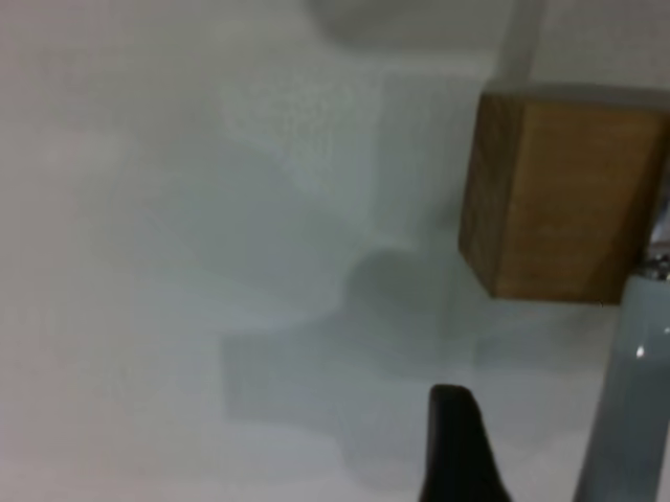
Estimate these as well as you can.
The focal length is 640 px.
From the viewpoint of this photo, pixel column 638, row 74 is 0.136 meters away.
Between pixel column 664, row 192 and pixel column 119, row 111, the one lying at greater depth is pixel column 119, row 111.
In this image, the depth of pixel column 121, row 307 is roughly 0.149 meters.
Out of pixel column 171, row 40 and pixel column 66, row 390, closest to the camera is pixel column 171, row 40.
Relative to the camera, pixel column 392, row 71 sits at a depth of 0.134 meters.
A string stretched from pixel column 119, row 111 to pixel column 66, row 390 would measure 0.069 meters.
